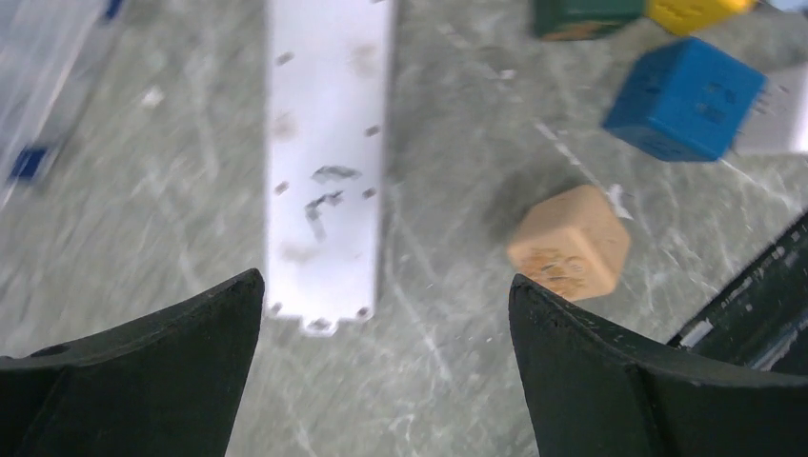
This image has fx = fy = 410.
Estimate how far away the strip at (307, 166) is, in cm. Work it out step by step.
Real size ≈ 7.7 cm
Edges: (266, 166), (382, 168)
Size in the image = √((382 − 266)² + (168 − 166)²) = 116 px
Depth = focal length × real size / size in the image = 410 × 7.7 / 116 = 27.2 cm
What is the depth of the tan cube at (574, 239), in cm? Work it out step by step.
Real size ≈ 7.1 cm
Edges: (528, 213), (623, 267)
Size in the image = √((623 − 528)² + (267 − 213)²) = 109 px
Depth = focal length × real size / size in the image = 410 × 7.1 / 109 = 26.7 cm
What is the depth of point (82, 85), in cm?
28.6
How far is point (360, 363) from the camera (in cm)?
33.7
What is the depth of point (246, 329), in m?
0.13
